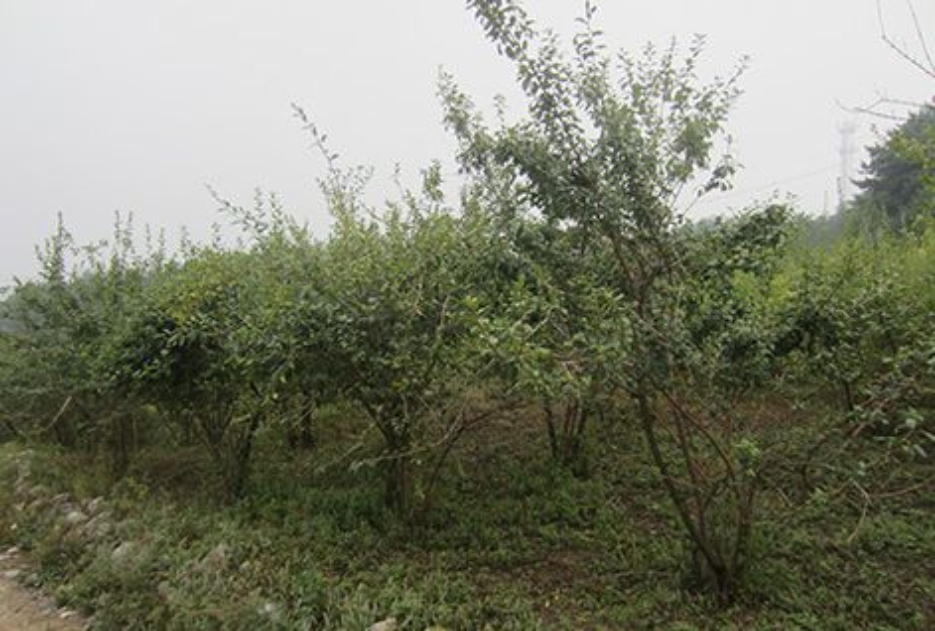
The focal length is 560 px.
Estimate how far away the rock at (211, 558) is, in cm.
342.7
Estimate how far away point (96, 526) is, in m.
4.17
